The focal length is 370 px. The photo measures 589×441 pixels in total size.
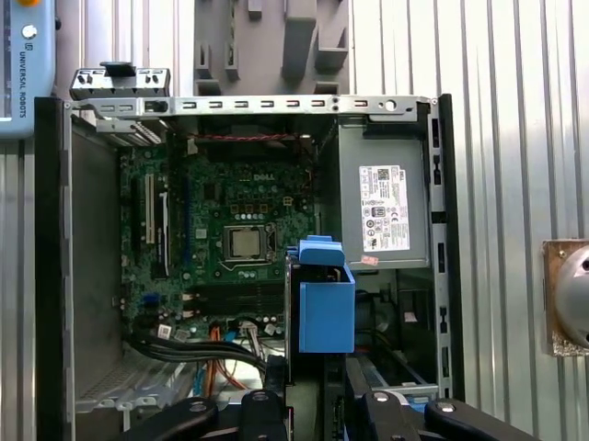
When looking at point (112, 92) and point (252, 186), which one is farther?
point (252, 186)

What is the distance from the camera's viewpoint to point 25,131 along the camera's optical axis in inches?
16.86

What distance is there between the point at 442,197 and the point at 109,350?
39.4 cm

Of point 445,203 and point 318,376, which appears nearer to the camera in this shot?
point 318,376

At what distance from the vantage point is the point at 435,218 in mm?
322

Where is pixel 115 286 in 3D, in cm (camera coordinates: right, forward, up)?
(-21.8, 43.9, -7.4)

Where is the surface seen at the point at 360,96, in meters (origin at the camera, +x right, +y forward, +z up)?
(0.057, 0.317, 0.112)

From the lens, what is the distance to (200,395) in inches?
15.30

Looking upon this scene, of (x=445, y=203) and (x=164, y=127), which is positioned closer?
(x=445, y=203)

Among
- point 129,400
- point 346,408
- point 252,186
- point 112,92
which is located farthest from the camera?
point 252,186

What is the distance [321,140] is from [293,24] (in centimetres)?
12.6

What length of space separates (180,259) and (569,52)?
1.987ft

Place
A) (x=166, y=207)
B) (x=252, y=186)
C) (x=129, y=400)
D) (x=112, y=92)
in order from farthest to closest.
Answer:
(x=252, y=186)
(x=166, y=207)
(x=112, y=92)
(x=129, y=400)

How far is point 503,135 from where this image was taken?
1.655 ft

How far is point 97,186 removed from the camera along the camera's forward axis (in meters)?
0.398

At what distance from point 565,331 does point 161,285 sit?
53.5 cm

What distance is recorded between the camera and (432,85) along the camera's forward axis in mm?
502

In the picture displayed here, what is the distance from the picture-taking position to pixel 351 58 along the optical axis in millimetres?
498

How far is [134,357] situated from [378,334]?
0.309m

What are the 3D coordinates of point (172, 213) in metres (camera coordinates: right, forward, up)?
(-0.132, 0.392, 0.012)

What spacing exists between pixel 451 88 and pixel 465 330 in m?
0.334

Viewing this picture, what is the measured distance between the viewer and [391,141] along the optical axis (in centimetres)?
33.3

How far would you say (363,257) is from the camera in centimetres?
32.6
